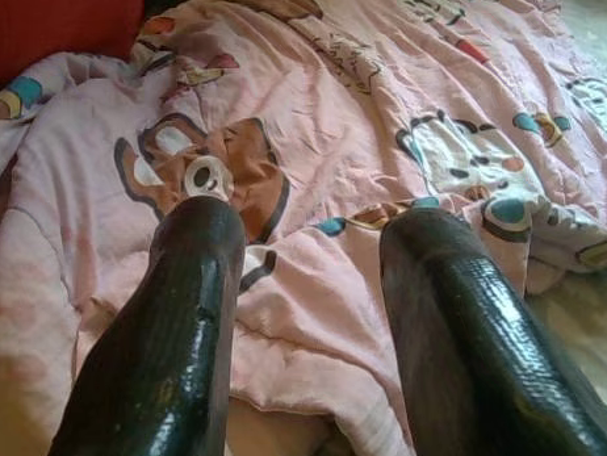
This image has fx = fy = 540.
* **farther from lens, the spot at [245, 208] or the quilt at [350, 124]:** the quilt at [350, 124]
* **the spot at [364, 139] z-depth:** 64.0 centimetres
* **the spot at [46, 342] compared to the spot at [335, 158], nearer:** the spot at [46, 342]
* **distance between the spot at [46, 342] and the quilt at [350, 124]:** 44.9 centimetres
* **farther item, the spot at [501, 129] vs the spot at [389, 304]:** the spot at [501, 129]
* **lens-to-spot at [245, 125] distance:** 58.4 centimetres
